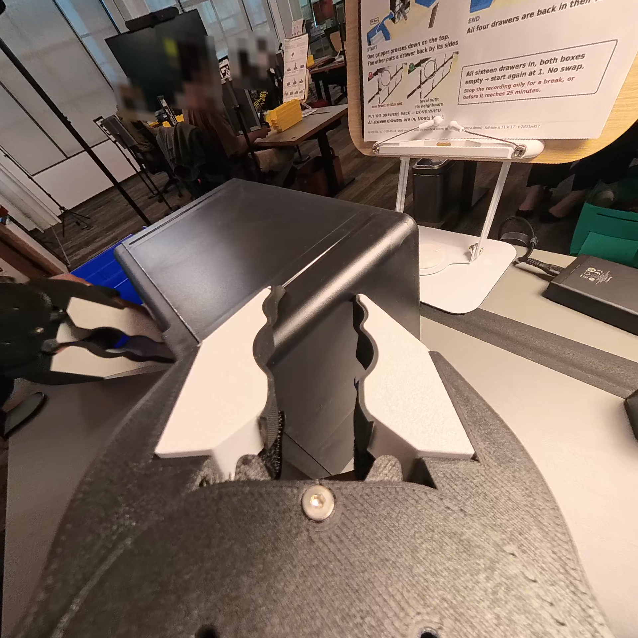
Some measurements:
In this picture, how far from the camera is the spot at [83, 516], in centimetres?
Its depth is about 5.1 centimetres.
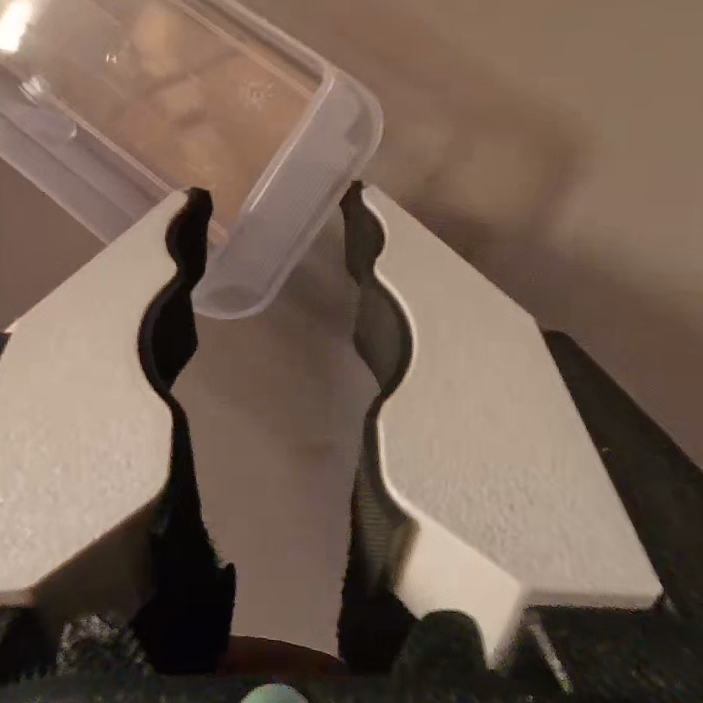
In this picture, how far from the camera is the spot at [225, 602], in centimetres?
Its depth is about 19.0 centimetres.
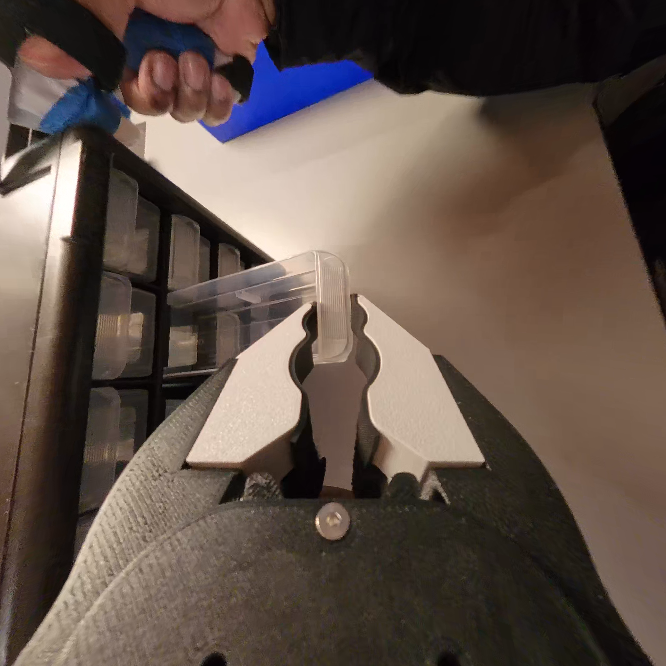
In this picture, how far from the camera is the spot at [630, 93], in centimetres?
Its depth is about 27.8 centimetres.
